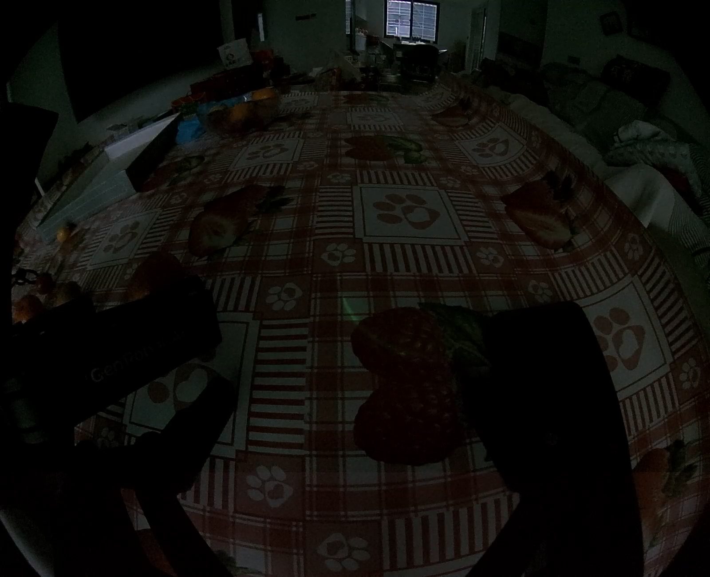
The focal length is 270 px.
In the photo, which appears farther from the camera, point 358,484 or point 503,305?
point 503,305

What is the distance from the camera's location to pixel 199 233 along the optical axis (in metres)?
0.167

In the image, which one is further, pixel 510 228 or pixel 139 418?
pixel 510 228

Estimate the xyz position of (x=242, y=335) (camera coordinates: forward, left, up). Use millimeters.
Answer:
(122, 52, -19)

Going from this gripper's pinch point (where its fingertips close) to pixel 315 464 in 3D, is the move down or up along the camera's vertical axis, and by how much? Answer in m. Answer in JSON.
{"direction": "down", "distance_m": 0.027}

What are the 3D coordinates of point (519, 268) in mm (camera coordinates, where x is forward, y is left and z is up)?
(152, -106, 17)

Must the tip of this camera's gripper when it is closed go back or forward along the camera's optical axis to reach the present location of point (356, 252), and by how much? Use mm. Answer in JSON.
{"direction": "forward", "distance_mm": 26}

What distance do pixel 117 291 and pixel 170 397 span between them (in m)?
0.100

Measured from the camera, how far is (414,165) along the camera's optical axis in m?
0.226

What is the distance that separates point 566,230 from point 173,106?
2.078m

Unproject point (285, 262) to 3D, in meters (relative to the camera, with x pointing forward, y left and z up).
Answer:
(0.151, 0.038, 0.018)

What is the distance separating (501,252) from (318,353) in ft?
0.428

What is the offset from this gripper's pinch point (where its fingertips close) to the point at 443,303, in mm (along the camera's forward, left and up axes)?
(6, -44, 32)

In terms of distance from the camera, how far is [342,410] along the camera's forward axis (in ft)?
0.337

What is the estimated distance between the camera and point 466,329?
0.126m

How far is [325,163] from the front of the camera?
22.4 centimetres

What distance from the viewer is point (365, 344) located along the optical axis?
0.121 metres

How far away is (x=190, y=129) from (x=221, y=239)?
29.4 cm

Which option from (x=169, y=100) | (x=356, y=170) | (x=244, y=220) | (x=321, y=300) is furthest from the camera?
(x=169, y=100)

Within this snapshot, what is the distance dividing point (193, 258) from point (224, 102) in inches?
12.67

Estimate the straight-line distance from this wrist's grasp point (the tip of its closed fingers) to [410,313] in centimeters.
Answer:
3.8

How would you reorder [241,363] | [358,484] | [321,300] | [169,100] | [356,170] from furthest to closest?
[169,100], [356,170], [321,300], [241,363], [358,484]

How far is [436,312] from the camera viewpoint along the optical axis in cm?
13.2

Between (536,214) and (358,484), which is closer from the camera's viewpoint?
(358,484)

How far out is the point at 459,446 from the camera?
92 millimetres

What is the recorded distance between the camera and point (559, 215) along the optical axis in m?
0.168

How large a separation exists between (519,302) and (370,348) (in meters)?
0.090
